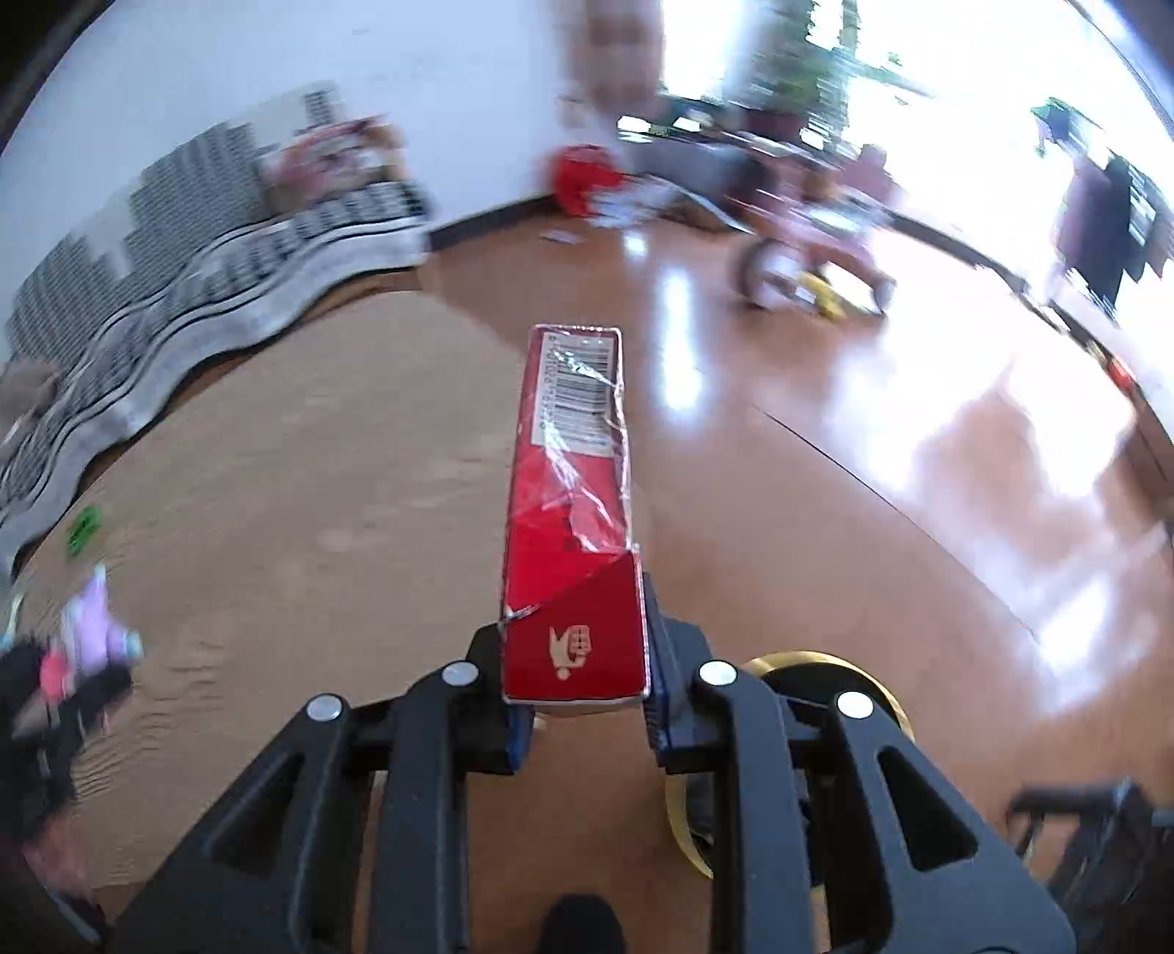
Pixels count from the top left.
The width across the long red carton works out to 0.9 inches.
The long red carton sits 3.4 inches from the camera.
